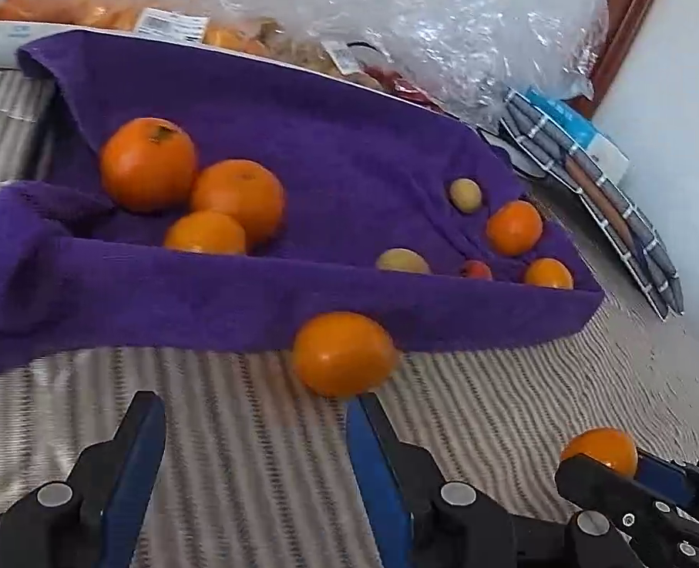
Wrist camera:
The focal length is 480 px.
d(the purple towel at (317, 118), the folded checked cloth at (595, 186)) (m) = 0.304
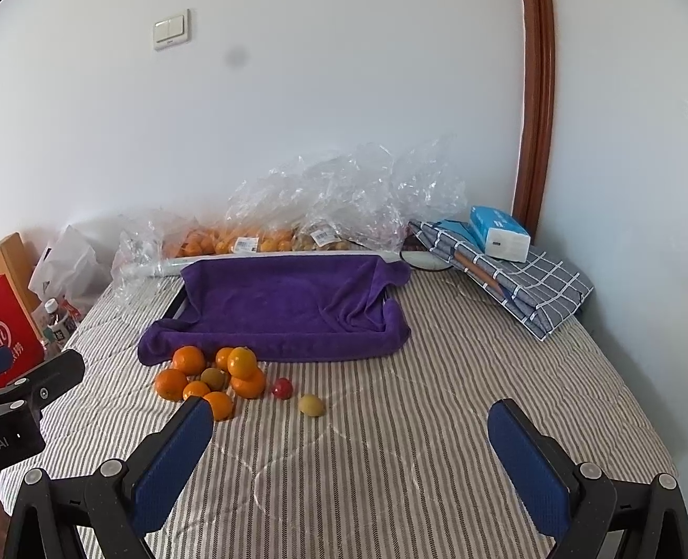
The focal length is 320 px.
d(the striped table at (371, 500), pixel (183, 179)) (m) = 0.720
